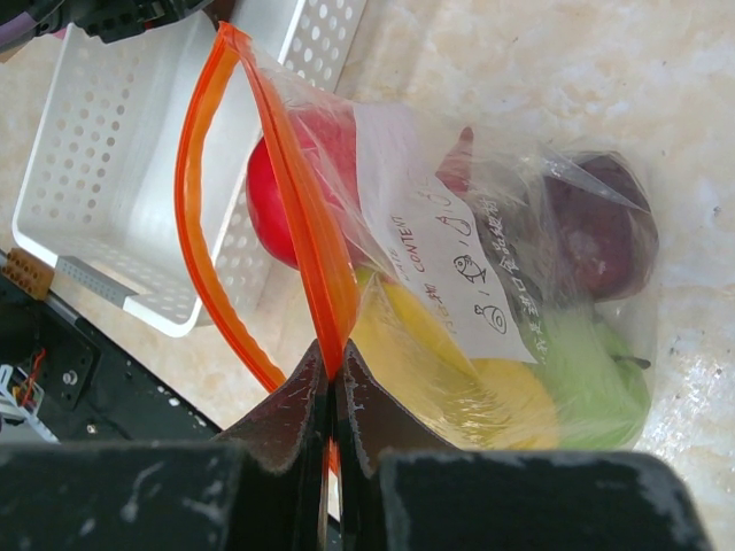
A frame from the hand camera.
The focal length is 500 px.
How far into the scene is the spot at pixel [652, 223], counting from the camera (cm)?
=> 29.4
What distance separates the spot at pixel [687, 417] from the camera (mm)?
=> 290
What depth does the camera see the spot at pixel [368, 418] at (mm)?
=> 86
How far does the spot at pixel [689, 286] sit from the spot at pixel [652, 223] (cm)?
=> 4.2
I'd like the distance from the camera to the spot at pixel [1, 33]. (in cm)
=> 26.1
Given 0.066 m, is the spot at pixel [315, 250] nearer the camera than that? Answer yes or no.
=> No.
